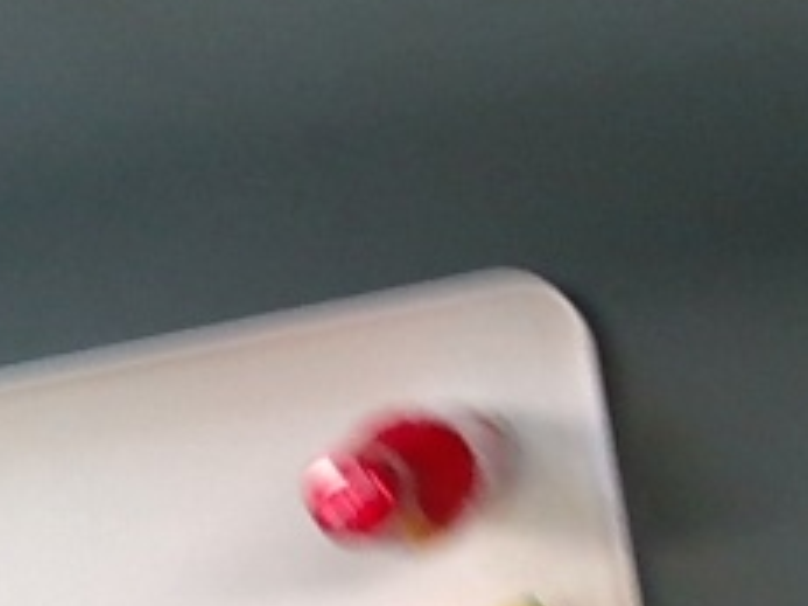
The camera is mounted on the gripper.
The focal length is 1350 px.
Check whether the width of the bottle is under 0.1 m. Yep.
